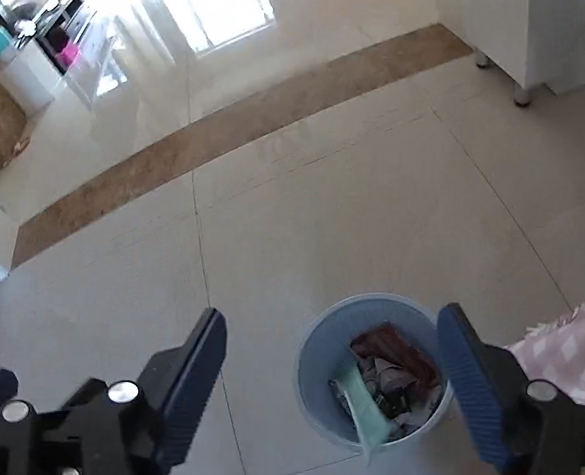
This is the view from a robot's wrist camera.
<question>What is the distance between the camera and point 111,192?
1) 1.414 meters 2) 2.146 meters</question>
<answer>1</answer>
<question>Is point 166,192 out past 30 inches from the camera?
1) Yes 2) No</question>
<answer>1</answer>
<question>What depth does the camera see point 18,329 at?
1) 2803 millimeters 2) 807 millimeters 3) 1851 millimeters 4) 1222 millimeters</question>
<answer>4</answer>
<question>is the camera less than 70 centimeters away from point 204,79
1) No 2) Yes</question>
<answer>1</answer>
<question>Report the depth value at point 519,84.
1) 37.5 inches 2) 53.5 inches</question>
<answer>1</answer>
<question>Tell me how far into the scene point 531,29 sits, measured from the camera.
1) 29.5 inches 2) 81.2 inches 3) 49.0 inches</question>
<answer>1</answer>
